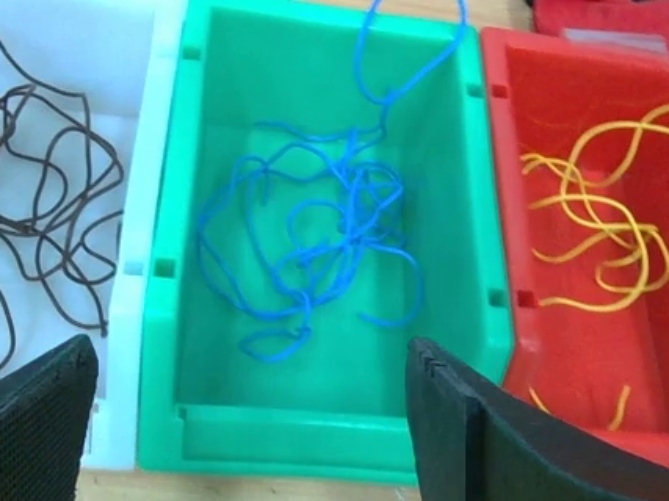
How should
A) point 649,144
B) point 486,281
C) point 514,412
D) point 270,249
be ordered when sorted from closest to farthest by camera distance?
point 514,412 < point 486,281 < point 270,249 < point 649,144

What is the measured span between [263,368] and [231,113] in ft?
0.40

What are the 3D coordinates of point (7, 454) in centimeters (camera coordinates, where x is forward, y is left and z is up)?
(9.5, 4.9, -3.0)

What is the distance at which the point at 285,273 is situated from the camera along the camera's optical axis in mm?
305

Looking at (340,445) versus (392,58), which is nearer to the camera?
(340,445)

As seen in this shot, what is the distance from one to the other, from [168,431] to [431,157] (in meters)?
0.15

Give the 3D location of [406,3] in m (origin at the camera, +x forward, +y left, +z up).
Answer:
(0.398, -0.041, 0.143)

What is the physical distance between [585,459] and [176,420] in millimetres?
163

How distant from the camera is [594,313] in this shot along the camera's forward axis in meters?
0.33

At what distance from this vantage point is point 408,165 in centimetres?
31.7

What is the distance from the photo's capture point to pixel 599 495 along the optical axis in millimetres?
66

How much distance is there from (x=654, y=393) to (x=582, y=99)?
0.14 m

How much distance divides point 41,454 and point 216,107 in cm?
23.0

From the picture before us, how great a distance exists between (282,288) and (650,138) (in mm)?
194

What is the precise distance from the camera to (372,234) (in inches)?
12.64

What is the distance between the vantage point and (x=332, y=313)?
0.30 meters

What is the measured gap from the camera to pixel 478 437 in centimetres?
9.9

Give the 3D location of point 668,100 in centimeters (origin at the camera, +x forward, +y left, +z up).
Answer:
(31.8, -15.0, 6.8)

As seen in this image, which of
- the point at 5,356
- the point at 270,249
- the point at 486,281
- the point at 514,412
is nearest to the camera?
the point at 514,412

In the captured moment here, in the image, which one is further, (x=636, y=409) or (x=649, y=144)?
(x=649, y=144)

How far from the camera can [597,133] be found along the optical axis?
33.0 centimetres

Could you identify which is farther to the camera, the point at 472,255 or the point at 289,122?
the point at 289,122

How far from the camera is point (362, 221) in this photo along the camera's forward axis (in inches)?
12.68
